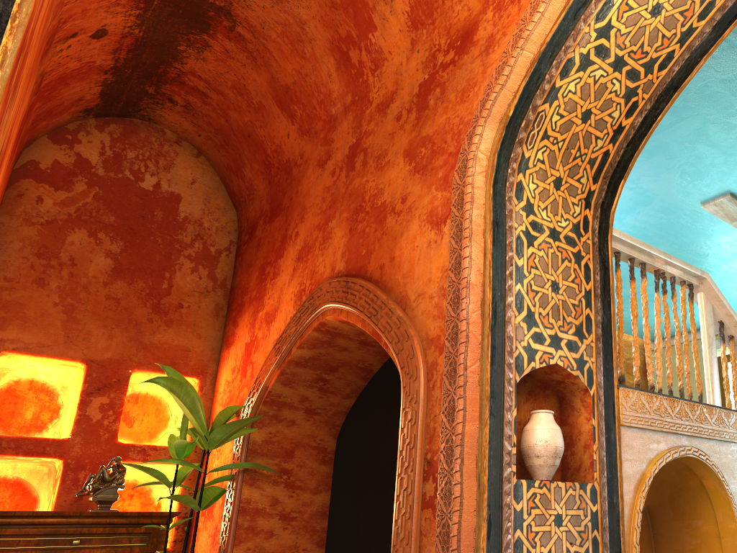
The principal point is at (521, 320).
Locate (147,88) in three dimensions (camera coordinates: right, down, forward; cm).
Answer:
(-365, -227, 600)

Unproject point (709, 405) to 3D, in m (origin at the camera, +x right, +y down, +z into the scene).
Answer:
(1.46, 0.64, 4.60)

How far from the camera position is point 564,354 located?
362 cm

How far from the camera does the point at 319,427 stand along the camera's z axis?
5.71 meters

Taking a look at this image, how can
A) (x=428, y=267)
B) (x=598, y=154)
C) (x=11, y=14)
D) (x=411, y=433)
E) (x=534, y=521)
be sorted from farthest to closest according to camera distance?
(x=598, y=154) → (x=428, y=267) → (x=411, y=433) → (x=534, y=521) → (x=11, y=14)

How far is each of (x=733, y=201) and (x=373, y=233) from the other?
13.3 ft

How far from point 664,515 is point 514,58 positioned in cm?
360

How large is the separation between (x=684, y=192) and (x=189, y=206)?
5329 mm

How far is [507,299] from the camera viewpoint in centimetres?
340

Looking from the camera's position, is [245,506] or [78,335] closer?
[245,506]

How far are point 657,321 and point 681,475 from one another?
1197mm

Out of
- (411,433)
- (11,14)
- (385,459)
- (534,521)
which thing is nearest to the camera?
(11,14)

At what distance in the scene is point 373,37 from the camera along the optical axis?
15.5ft

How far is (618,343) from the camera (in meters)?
4.21

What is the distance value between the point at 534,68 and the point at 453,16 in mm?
1044

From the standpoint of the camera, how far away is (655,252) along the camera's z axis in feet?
15.1

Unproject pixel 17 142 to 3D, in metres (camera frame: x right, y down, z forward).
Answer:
(-4.01, -1.42, 4.90)

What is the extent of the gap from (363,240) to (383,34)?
5.19ft

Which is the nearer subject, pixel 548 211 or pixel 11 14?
pixel 11 14

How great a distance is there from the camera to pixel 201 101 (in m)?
6.20

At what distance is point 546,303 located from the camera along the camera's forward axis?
3615 mm

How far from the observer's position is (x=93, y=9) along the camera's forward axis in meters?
4.55

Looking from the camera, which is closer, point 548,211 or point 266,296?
point 548,211
